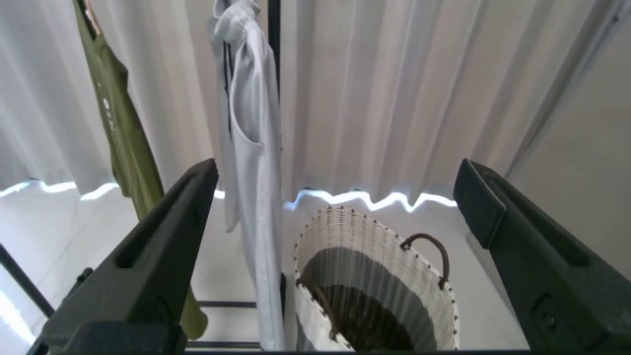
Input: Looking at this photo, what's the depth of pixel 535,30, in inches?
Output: 45.7 in
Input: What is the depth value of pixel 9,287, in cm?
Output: 109.5 cm
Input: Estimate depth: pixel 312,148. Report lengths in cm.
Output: 145.2 cm
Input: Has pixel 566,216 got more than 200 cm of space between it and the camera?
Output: no
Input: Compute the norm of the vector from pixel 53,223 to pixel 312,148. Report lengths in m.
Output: 1.162 m
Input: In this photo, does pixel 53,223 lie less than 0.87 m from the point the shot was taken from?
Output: no
